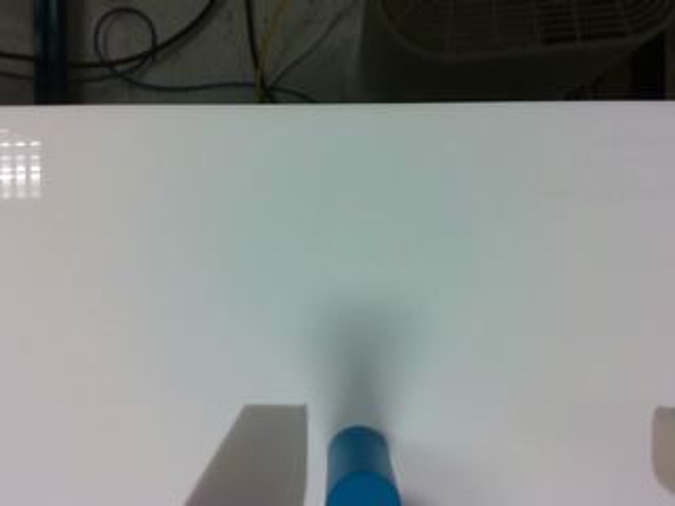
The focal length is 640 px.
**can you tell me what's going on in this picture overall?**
a gripper is over a glossy white surface, with a blue cylinder standing between its fingers near the bottom of the view. past the far edge of the surface there are some loose cables and a pale grey or beige thing in the shadows.

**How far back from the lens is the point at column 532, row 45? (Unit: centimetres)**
Looking through the camera, the point at column 532, row 45 is about 83.3 centimeters away.

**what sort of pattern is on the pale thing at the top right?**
it has a grille pattern of curved slats with gaps between them.

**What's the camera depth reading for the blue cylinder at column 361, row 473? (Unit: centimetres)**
The range from the camera to the blue cylinder at column 361, row 473 is 24.2 centimeters.

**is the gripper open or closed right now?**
it's open, with its two fingers spread well apart.

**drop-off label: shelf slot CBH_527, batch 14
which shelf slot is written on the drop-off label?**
the label says shelf slot CBH_527.

